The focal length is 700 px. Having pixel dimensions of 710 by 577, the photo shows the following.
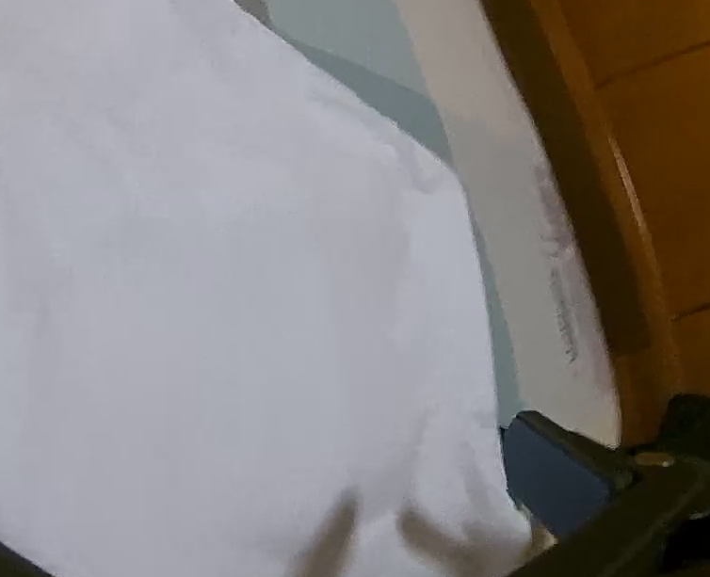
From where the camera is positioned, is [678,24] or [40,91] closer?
[40,91]

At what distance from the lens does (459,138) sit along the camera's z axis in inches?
17.23

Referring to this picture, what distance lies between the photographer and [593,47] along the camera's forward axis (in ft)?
2.281

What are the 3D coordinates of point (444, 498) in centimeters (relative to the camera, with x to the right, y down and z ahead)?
(3.2, 7.2, 23.2)

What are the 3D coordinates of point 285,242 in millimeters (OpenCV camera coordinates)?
(-20, -13, 203)

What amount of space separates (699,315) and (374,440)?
21.86 inches

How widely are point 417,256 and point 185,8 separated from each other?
12.7 cm

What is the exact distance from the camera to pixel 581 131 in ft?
2.255

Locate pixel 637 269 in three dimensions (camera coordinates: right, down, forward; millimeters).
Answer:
(284, -16, 660)

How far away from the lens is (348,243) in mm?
236

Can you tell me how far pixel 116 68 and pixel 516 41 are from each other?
631mm

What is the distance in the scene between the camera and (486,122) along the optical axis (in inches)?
20.44

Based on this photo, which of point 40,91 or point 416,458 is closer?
point 40,91

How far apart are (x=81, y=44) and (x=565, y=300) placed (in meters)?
0.478

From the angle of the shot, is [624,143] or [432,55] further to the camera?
[624,143]

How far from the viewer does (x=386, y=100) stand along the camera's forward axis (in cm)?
35.0

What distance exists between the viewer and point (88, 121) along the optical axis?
0.502ft

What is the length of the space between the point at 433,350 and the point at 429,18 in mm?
318

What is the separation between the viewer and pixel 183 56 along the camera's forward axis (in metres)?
0.192

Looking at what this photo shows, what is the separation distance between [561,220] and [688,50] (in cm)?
24.4

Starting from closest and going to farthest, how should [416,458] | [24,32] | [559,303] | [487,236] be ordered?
1. [24,32]
2. [416,458]
3. [487,236]
4. [559,303]

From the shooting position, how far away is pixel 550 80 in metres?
0.698

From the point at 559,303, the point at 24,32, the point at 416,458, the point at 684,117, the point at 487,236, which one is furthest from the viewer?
the point at 684,117
